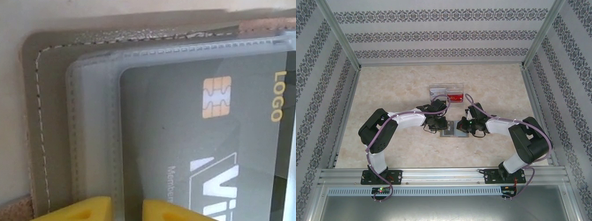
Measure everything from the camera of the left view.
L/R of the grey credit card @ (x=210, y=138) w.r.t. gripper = right
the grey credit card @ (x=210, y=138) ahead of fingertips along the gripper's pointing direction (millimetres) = 13
